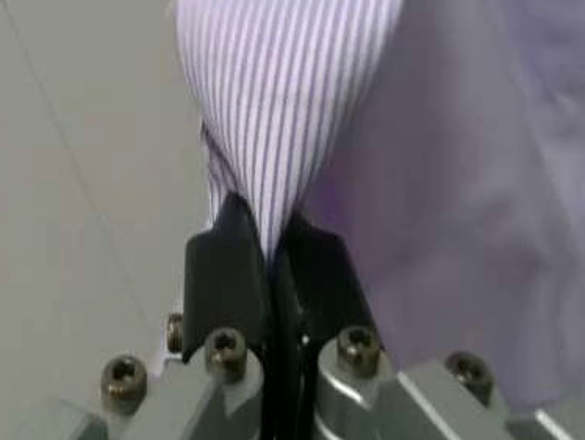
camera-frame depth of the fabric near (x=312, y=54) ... 118mm
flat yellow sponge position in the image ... no flat yellow sponge in view
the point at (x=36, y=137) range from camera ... 439mm
